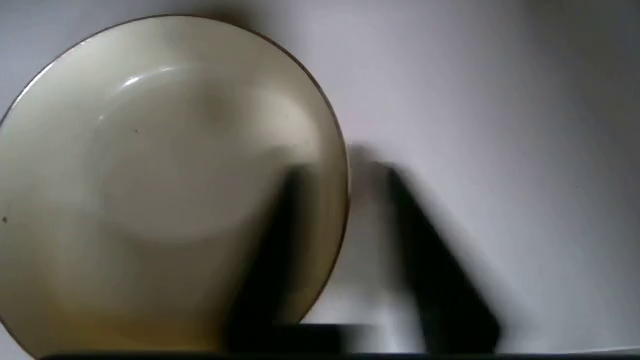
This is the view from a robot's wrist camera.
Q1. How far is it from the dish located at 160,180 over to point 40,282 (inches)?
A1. 2.8 inches.

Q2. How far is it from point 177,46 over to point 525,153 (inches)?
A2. 7.4 inches.

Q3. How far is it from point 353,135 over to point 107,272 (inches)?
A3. 5.8 inches.

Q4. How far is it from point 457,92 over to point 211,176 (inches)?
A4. 5.5 inches.

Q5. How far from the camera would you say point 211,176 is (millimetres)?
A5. 173 millimetres.

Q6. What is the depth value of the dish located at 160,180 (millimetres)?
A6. 175 millimetres.

